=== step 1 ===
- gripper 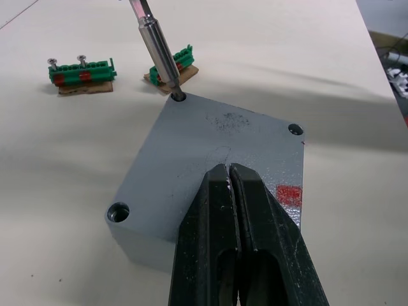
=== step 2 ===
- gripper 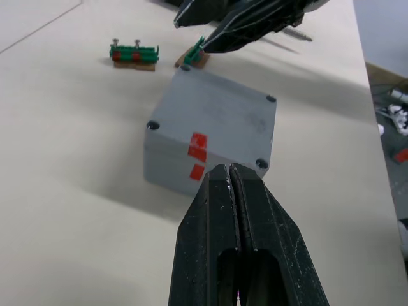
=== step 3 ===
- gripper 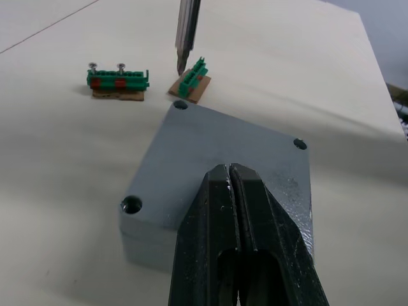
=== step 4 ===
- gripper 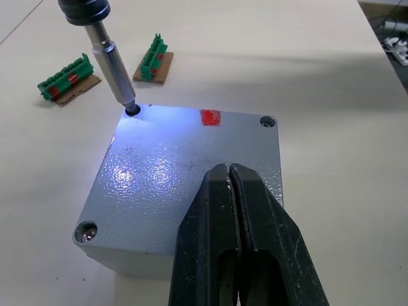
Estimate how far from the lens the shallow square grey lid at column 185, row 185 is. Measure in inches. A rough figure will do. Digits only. 4
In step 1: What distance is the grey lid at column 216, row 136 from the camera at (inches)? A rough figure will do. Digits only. 5
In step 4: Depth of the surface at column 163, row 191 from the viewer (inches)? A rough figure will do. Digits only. 4
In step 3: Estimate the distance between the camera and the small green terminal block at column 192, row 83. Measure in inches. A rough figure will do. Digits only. 8
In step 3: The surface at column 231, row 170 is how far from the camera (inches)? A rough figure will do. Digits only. 4
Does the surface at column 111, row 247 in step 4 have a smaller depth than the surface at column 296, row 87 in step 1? yes
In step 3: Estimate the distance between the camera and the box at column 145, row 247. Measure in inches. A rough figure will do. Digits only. 4
